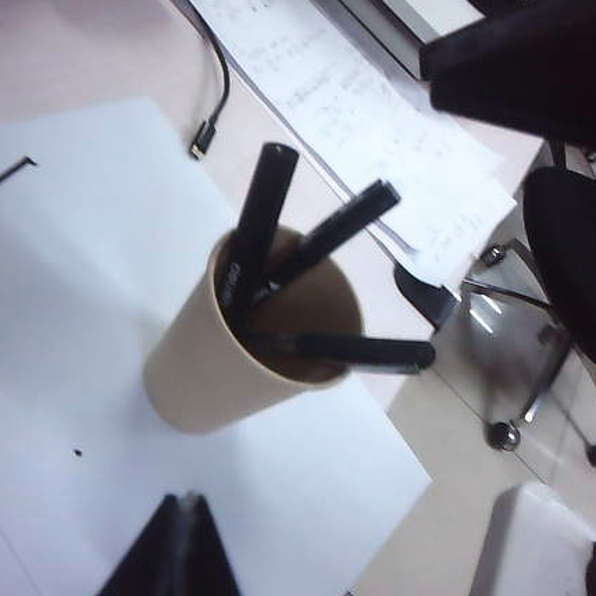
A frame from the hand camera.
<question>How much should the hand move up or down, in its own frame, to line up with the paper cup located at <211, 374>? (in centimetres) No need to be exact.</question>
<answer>Down by 8cm.</answer>
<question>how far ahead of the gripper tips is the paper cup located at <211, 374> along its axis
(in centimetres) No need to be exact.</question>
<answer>14cm.</answer>
